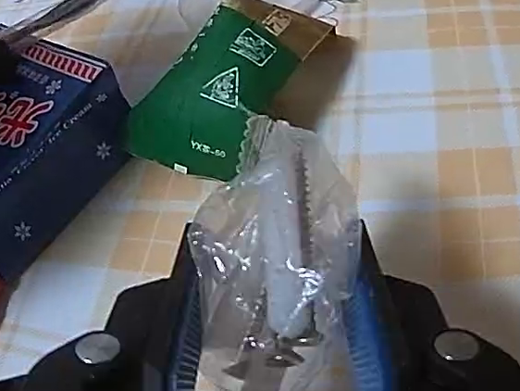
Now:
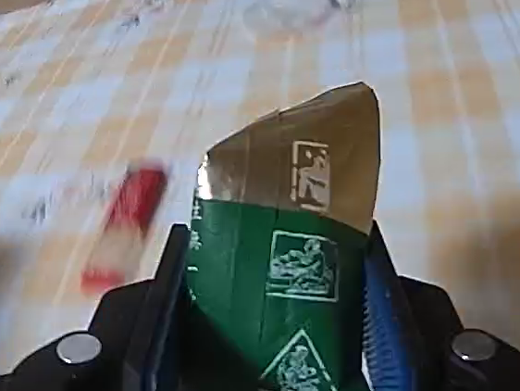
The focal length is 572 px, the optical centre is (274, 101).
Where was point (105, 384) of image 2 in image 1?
on the gripper
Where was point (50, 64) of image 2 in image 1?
out of view
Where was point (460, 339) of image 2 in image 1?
on the gripper
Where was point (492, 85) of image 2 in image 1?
out of view
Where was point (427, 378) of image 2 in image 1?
on the gripper
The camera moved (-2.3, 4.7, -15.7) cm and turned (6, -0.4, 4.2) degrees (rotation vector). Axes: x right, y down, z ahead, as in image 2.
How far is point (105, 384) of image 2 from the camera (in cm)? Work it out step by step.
In image 1: it moves with the camera, so can't triangulate
Depth by eye ~ 7.0 cm
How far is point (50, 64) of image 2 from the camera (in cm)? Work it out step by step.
In image 1: out of view, so can't triangulate
Depth by eye ~ 49.6 cm
